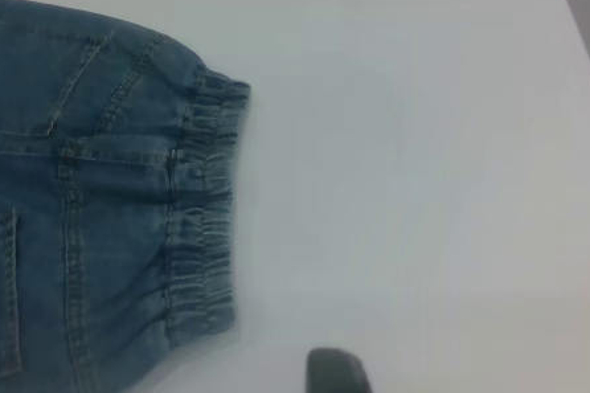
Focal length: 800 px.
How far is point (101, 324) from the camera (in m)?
0.476
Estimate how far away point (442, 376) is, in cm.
45.5
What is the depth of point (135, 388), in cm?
45.9
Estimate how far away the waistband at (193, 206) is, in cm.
52.5
